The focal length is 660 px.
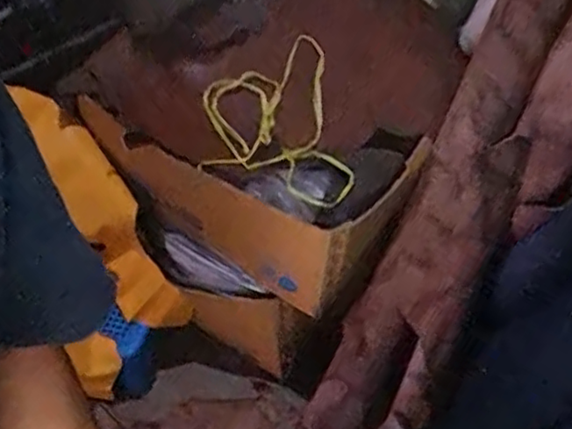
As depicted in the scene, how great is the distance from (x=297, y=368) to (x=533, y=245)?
56.7 centimetres

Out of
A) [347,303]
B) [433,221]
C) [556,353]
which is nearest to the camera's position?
[556,353]

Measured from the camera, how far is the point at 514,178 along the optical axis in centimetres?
108.7

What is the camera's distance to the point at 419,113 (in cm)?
122.3

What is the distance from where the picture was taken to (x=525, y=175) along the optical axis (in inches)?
42.25

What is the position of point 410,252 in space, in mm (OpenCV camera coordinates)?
(237, 72, 1280)

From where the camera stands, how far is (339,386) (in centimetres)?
137.8

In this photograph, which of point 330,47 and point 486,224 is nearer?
point 486,224

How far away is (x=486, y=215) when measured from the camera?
3.784 feet

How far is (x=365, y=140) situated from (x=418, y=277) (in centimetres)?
29.7

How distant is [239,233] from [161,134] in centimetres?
26.4

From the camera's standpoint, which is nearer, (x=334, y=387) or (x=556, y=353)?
(x=556, y=353)

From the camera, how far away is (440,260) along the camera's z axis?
1235mm

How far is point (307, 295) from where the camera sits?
1.23 meters

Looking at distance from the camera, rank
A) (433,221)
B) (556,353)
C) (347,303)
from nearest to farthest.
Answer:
(556,353), (433,221), (347,303)

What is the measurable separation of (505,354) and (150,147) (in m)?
0.74

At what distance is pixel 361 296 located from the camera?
1.35 metres

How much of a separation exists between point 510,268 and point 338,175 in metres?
0.34

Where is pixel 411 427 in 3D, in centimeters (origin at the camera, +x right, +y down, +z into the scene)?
(24.4, 41.4, 130.2)

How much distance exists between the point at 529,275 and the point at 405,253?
0.23 meters

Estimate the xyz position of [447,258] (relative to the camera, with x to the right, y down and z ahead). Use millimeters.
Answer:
(295, 80, 1226)

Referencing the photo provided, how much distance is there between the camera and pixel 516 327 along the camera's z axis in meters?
1.16

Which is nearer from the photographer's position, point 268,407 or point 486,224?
point 486,224
